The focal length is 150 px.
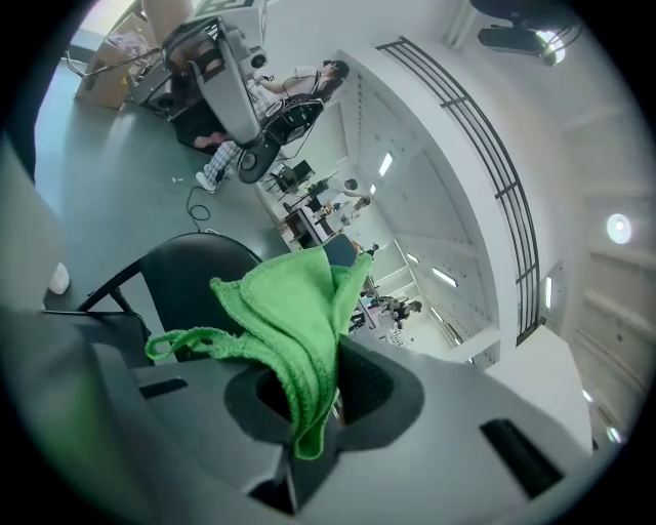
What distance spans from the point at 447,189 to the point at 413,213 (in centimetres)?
180.9

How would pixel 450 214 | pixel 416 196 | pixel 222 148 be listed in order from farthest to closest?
pixel 416 196 → pixel 450 214 → pixel 222 148

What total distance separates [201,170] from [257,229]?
82.7 centimetres

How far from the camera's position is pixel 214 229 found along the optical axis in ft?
3.326

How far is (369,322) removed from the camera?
6.694ft

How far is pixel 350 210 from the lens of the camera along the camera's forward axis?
275.6 cm

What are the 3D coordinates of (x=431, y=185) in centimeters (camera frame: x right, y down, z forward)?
(182.6, -133.1, 227.4)

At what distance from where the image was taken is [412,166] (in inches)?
96.42

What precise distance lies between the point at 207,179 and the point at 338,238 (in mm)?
1253

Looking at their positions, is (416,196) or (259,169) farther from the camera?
(416,196)

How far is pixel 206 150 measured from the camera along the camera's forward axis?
1236 millimetres

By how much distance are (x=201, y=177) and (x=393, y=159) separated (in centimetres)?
295.0

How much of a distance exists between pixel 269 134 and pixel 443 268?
4542 millimetres

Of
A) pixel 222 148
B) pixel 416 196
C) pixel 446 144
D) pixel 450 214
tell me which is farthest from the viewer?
pixel 416 196

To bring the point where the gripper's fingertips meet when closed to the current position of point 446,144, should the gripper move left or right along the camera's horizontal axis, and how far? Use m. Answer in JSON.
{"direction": "right", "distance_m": 1.411}

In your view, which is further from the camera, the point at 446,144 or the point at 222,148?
the point at 446,144

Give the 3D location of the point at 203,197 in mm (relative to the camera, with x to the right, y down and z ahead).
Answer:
(-1027, -523, 1027)

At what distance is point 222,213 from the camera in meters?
1.161

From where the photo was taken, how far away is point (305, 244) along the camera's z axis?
2333 millimetres

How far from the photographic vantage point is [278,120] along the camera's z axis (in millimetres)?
891

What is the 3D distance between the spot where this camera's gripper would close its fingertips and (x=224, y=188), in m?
1.807

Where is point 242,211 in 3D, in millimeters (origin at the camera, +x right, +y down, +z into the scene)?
(-878, -503, 1442)

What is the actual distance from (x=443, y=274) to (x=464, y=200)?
209.6cm

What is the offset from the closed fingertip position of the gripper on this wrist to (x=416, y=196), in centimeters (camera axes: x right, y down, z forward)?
(197.3, -146.9, 289.0)

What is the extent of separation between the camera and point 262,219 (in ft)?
5.686
